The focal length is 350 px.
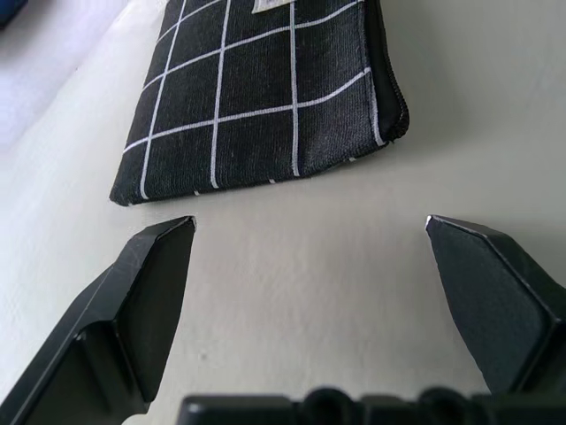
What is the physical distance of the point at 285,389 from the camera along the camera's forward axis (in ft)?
0.330

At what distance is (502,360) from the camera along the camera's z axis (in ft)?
0.226

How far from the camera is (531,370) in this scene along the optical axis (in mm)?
62

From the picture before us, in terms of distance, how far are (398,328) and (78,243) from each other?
14.1 cm

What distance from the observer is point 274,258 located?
0.121 metres

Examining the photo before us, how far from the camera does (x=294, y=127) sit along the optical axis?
0.421 ft

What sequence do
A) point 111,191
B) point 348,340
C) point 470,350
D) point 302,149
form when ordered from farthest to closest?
1. point 111,191
2. point 302,149
3. point 348,340
4. point 470,350

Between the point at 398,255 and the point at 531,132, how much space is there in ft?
0.182

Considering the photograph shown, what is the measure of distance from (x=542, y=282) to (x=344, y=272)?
0.055 metres

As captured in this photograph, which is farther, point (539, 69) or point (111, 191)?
point (111, 191)

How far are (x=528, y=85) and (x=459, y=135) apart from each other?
0.027 m

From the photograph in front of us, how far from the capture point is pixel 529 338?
0.062 metres

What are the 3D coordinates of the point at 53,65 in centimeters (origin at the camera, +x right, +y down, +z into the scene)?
(-16.9, -11.0, 25.4)

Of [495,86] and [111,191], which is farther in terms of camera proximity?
[111,191]

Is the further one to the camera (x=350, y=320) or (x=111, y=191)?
(x=111, y=191)

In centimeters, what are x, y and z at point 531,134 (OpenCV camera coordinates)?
(7.6, -2.4, 10.4)

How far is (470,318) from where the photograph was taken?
7.9 centimetres

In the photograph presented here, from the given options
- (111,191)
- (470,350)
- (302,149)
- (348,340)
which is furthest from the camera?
(111,191)

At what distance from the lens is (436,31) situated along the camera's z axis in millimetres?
135

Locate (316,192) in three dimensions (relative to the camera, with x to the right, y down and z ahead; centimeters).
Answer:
(1.2, -0.8, 12.6)

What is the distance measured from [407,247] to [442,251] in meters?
0.013

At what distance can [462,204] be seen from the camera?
104 mm

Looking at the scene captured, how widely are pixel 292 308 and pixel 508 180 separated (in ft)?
0.248
